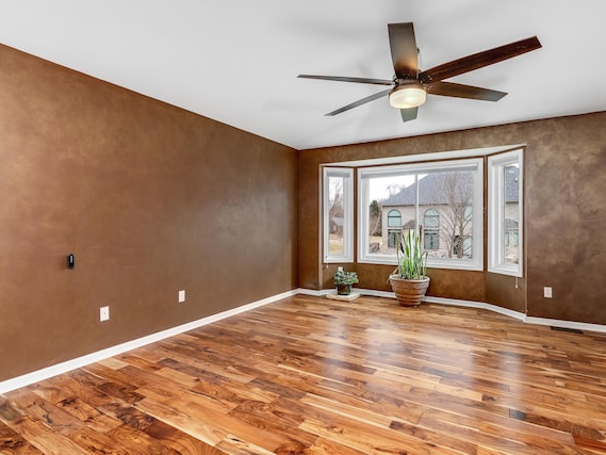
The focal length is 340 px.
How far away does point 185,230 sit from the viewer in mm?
3698

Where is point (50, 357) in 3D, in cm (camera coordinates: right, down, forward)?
(-194, 100, 262)

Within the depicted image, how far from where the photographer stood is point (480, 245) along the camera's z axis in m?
4.69

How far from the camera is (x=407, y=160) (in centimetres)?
506

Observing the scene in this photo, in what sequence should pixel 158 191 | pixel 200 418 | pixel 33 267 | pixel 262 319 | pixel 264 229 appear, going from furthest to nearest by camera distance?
pixel 264 229
pixel 262 319
pixel 158 191
pixel 33 267
pixel 200 418

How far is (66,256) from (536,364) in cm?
390

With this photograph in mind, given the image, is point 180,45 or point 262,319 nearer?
point 180,45

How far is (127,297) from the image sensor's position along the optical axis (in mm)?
3145

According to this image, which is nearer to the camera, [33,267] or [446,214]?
[33,267]

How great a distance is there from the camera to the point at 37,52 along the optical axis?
8.15 feet

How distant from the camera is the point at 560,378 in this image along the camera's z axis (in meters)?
2.46

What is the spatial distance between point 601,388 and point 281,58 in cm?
330

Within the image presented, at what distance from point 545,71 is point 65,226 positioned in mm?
4039

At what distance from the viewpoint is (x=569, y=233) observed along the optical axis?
3.70 m

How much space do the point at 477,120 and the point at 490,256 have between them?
72.9 inches

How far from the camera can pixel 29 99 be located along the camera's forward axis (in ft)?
8.22

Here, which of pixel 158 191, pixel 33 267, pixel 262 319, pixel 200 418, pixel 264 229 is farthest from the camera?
pixel 264 229

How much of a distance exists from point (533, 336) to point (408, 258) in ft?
5.74

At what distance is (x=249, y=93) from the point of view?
10.5ft

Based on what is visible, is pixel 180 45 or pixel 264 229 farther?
pixel 264 229

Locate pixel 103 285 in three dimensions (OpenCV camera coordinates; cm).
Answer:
(-173, 50, 296)

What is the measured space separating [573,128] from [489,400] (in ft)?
10.6

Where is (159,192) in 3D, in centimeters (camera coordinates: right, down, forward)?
(-145, -35, 341)
